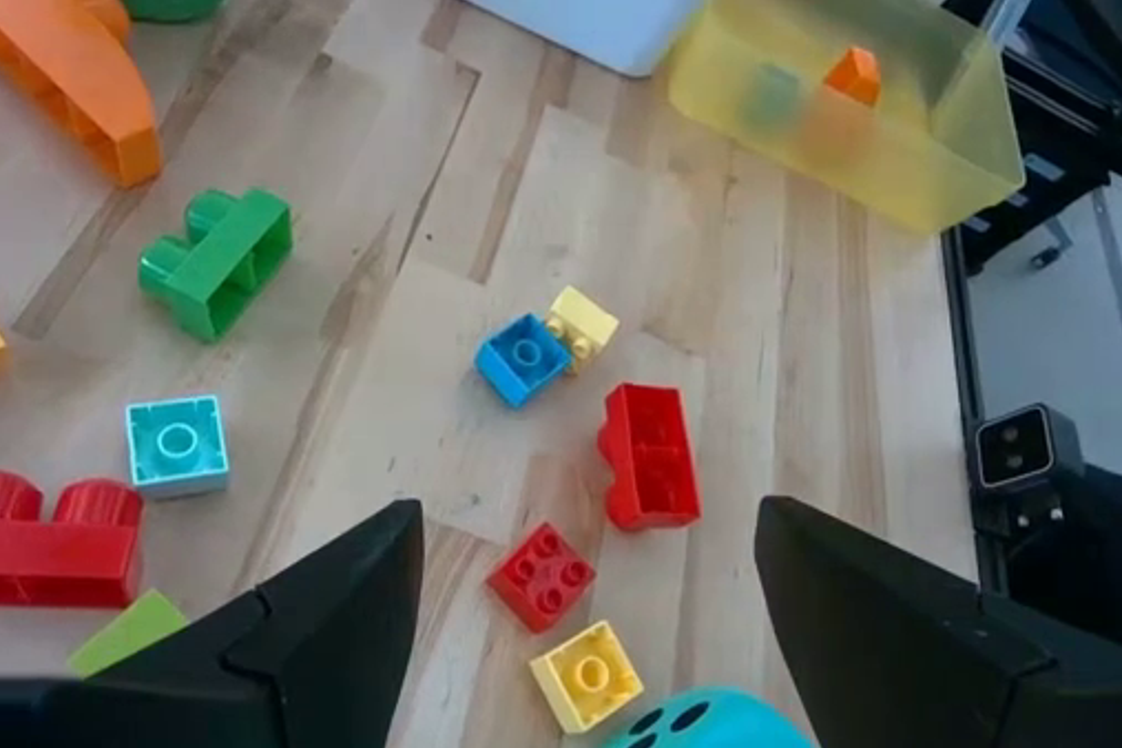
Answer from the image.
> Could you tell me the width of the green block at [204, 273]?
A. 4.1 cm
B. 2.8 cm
A
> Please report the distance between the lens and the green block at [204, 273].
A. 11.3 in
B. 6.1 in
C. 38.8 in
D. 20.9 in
A
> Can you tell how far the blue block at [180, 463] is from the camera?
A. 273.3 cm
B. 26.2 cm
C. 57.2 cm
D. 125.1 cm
B
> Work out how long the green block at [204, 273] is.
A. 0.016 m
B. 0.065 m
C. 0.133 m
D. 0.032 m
B
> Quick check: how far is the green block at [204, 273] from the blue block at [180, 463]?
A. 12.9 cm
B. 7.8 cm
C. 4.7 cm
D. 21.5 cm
B
